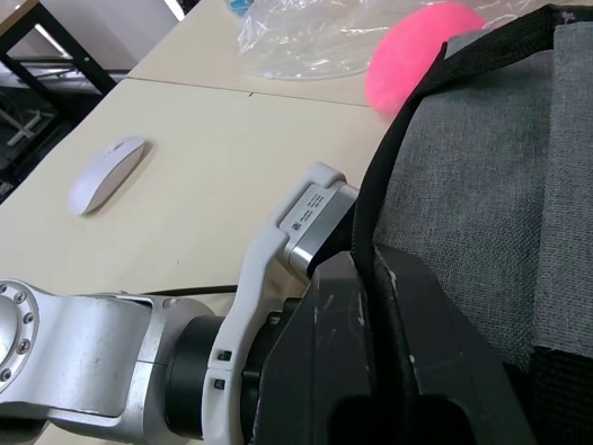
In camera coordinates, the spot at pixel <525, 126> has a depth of 12cm.
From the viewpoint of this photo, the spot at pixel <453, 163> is 12cm away.
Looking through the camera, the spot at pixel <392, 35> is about 35cm away.
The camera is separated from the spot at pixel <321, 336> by 6cm.
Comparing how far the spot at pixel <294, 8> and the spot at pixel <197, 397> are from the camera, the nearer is the spot at pixel <197, 397>.
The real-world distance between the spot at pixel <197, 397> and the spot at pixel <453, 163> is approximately 12cm.
